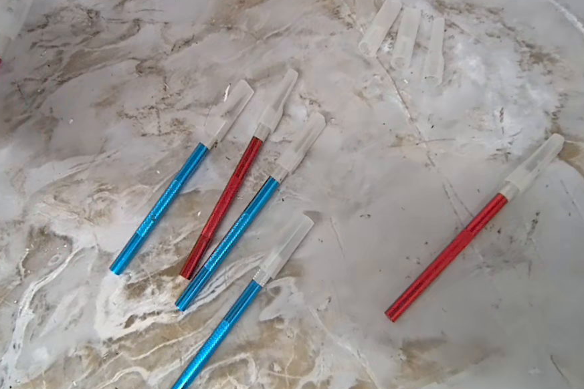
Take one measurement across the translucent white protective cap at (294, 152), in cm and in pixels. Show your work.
Real size ≈ 4.9 cm
Opposite edges: (275, 179), (322, 115)
Size in pixels = √((322 - 275)² + (179 - 115)²) = 79 px
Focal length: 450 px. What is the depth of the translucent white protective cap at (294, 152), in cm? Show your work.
Distance from the camera = focal length · real size / size in pixels = 450 · 4.9 / 79 = 27.9 cm
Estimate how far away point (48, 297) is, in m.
0.288
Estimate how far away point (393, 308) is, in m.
0.258
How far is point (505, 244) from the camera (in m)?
0.263
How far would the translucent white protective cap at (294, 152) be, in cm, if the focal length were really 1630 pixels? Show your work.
Distance from the camera = focal length · real size / size in pixels = 1630 · 4.9 / 79 = 101.1 cm
